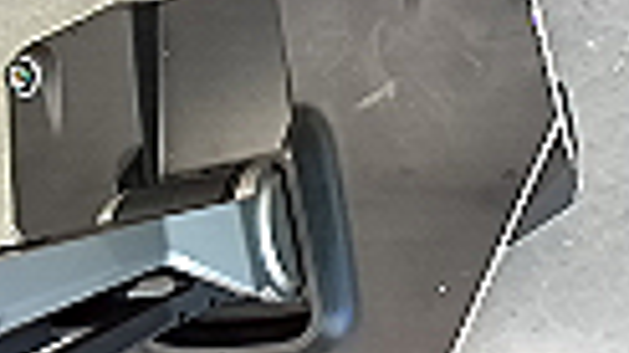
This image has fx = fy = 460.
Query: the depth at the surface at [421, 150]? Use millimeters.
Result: 406 millimeters
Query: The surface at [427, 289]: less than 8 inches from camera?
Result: no
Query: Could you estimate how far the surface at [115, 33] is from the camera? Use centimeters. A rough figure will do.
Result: 56 centimeters
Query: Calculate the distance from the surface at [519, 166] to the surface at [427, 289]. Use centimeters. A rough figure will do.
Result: 13 centimeters
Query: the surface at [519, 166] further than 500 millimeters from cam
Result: no
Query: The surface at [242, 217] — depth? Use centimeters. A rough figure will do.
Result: 37 centimeters
